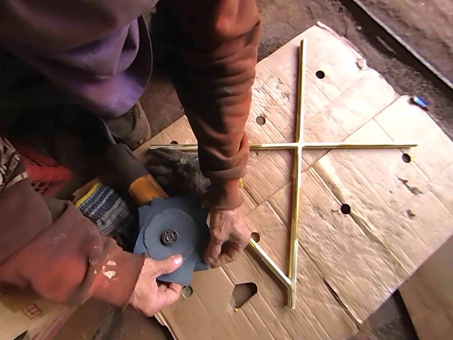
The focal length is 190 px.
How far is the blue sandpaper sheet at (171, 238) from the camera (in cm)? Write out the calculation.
Edge pixels: (181, 195), (181, 286)
True span: about 17.1 cm
Span in the image = 286 - 195 = 91 px
Distance from the camera = focal length * true span / span in the image = 190 * 17.1 / 91 = 35.7 cm
